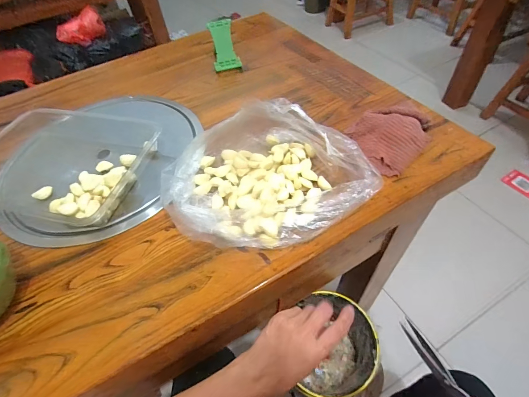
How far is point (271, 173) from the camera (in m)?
0.398
